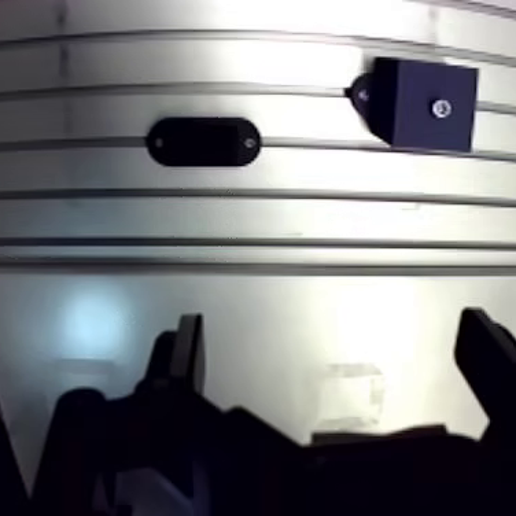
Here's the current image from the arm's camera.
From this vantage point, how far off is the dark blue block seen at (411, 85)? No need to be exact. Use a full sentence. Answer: The estimated depth of the dark blue block seen at (411, 85) from the camera is 0.39 m.
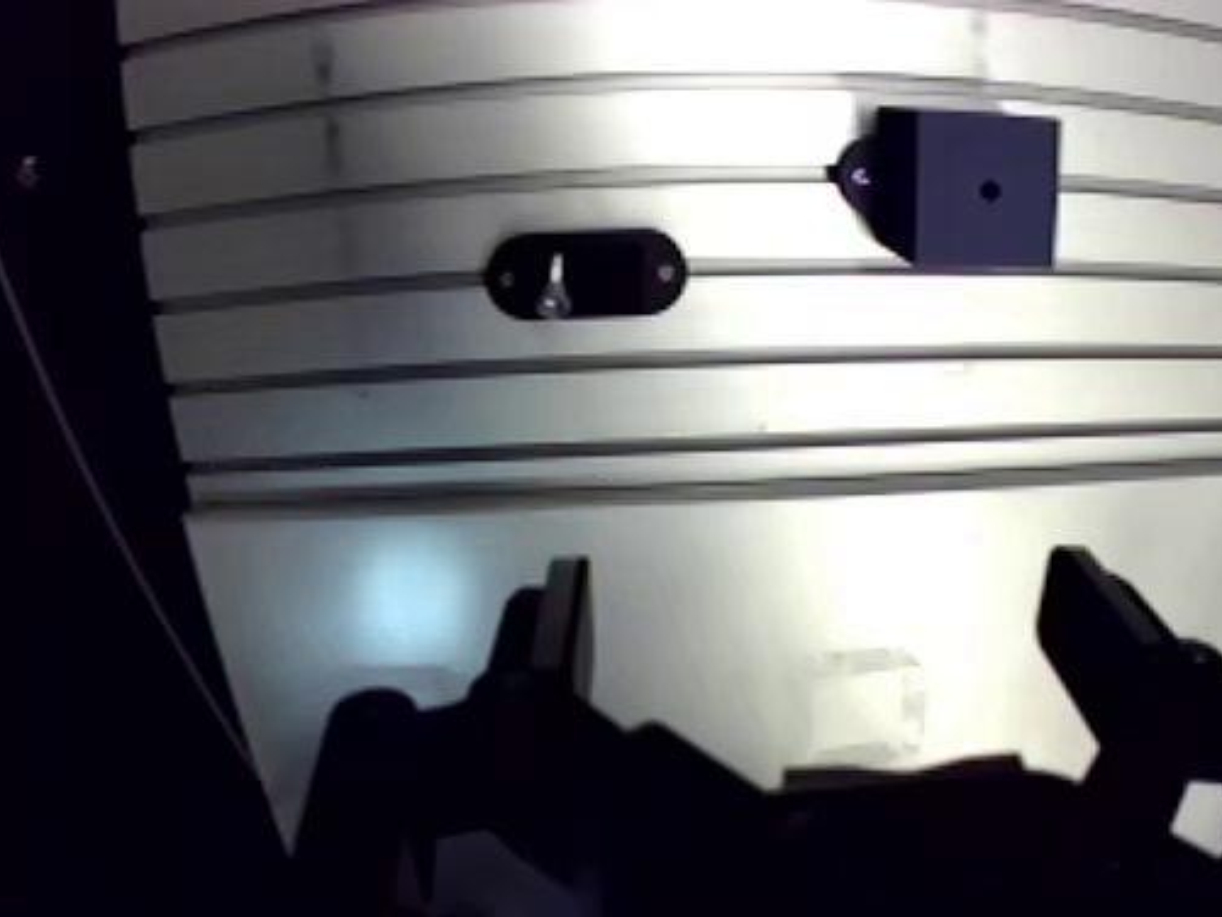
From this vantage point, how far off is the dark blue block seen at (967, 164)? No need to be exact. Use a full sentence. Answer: The estimated depth of the dark blue block seen at (967, 164) from the camera is 0.40 m.
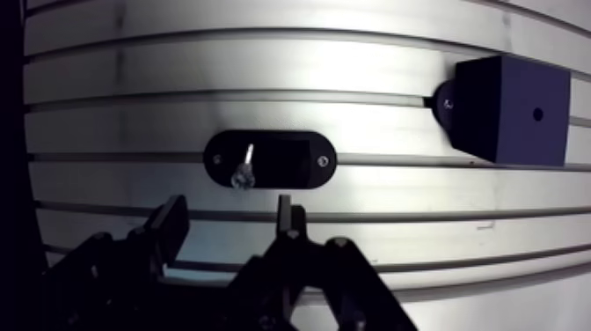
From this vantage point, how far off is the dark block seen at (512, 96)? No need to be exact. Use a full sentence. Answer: The estimated depth of the dark block seen at (512, 96) from the camera is 0.19 m.
